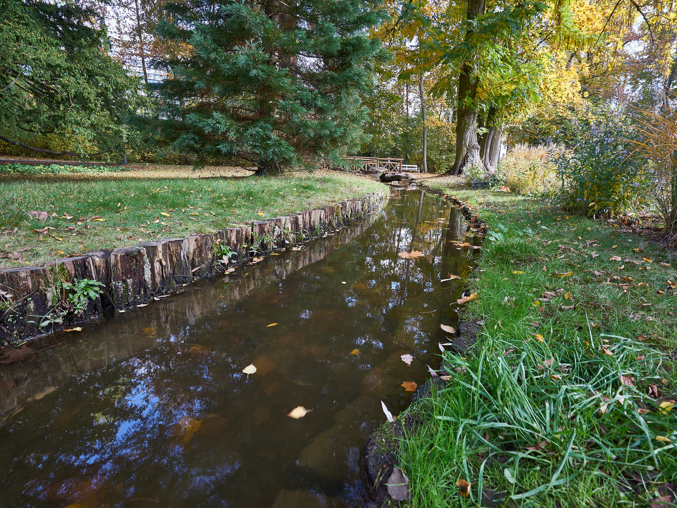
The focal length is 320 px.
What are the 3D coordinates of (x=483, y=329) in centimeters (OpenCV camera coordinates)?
(88, 45, 191)

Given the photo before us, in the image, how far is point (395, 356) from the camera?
210 cm

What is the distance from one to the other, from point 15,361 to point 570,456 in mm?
2888

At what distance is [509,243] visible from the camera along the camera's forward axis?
3.32m

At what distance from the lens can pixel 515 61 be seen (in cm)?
857

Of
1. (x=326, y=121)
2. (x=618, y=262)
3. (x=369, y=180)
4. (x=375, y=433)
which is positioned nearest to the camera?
(x=375, y=433)

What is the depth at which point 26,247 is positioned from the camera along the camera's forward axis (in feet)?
8.55

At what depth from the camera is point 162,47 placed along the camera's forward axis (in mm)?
16793

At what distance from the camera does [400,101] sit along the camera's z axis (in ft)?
63.6

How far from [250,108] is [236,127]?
97cm

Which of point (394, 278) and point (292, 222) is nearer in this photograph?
point (394, 278)

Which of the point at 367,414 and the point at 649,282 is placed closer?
the point at 367,414

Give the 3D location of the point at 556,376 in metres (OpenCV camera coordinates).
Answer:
(0.91, 0.51, 1.30)

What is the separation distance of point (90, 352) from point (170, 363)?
0.58m

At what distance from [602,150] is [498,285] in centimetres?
316

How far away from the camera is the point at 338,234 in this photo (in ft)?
17.9

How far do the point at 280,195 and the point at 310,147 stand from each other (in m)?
2.79

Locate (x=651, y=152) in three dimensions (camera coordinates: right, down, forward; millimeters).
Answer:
(3156, -1026, 3110)

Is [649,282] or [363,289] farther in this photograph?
[363,289]

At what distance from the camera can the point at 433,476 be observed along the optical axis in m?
1.06

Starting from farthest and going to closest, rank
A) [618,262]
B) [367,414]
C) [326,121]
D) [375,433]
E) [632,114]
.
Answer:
[326,121], [632,114], [618,262], [367,414], [375,433]

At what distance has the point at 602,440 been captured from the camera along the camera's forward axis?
1033 millimetres

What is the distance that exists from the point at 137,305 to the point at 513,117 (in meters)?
12.3
